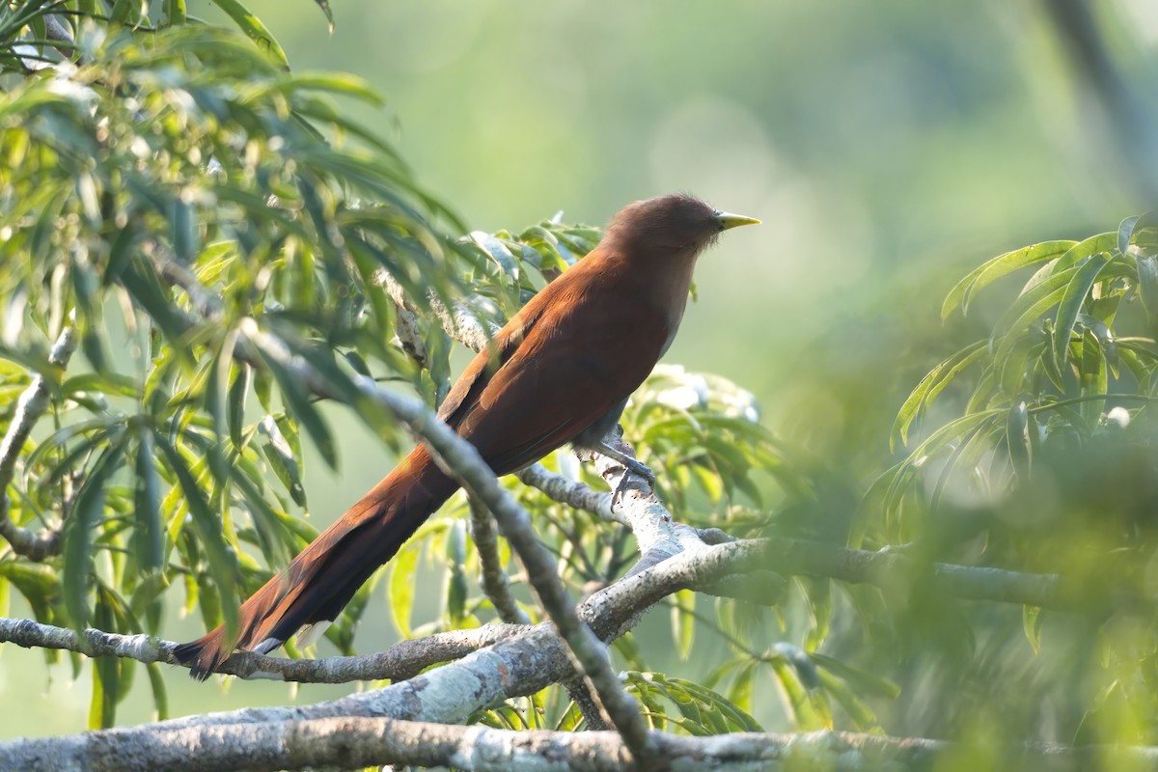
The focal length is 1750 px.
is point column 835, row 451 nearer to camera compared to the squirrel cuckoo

yes

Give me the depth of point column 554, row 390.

That's 105.1 cm.

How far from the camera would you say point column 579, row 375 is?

Looks like 106.2 cm.

